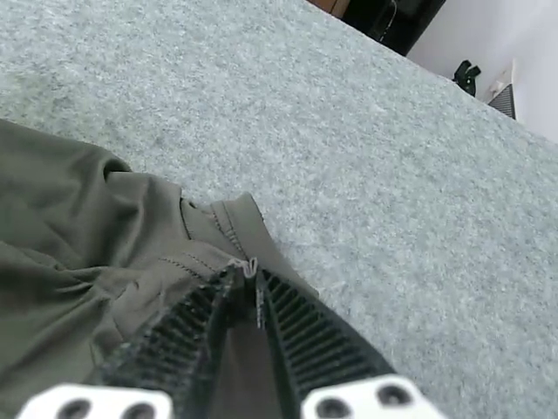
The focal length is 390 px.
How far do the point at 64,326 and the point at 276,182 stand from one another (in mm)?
166

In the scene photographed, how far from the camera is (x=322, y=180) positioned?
0.31m

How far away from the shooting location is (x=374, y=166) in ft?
1.08

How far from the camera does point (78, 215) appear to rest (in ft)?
0.71

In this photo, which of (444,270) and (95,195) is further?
(444,270)

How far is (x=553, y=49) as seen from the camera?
0.89 meters

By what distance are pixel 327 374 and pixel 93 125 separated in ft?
0.83

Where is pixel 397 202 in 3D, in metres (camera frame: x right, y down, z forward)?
(0.097, -0.001, 0.313)

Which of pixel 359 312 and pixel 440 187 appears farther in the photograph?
pixel 440 187

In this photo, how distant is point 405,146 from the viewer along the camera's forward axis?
1.146ft

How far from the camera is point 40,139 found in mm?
230

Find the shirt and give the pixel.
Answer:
[79, 227]

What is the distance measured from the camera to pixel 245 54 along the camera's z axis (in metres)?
0.36

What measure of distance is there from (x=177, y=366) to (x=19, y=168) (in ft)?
0.61

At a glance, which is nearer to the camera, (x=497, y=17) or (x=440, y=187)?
(x=440, y=187)

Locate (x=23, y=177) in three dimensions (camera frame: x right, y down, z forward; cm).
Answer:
(-13.7, -1.5, 21.9)

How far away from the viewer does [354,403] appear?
0.07 meters

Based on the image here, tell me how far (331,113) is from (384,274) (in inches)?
5.93
